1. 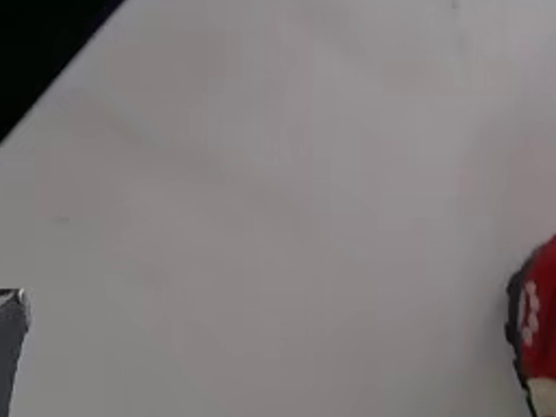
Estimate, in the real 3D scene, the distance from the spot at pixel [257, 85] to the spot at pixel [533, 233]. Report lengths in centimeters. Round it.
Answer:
Around 9 centimeters.
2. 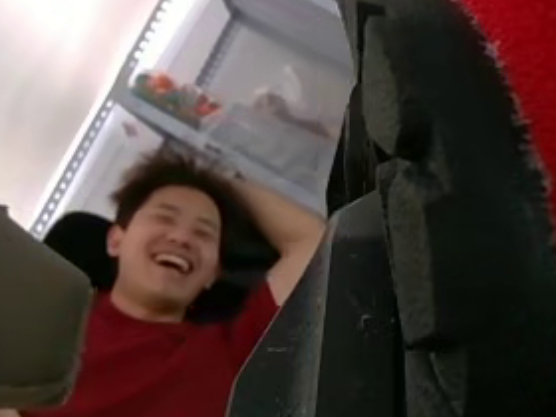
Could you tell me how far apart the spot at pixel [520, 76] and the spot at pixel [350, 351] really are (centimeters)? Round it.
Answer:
Around 3 centimeters.
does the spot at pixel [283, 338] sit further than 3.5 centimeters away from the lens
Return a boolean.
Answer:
True
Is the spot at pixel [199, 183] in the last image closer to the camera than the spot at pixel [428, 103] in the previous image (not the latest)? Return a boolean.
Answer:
False
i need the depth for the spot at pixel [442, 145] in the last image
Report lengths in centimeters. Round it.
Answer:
Around 6 centimeters.
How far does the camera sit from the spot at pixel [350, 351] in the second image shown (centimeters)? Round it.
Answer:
Around 7 centimeters.
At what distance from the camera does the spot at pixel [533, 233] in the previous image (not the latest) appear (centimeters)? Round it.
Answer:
Around 23 centimeters.
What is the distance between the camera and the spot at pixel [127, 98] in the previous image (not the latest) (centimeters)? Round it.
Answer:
Around 24 centimeters.
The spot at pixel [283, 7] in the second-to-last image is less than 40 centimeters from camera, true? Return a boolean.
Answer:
True
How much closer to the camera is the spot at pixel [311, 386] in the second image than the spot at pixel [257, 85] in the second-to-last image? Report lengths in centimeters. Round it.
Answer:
18 centimeters.
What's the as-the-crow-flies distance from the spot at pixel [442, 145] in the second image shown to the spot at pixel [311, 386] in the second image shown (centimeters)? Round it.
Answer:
Around 2 centimeters.
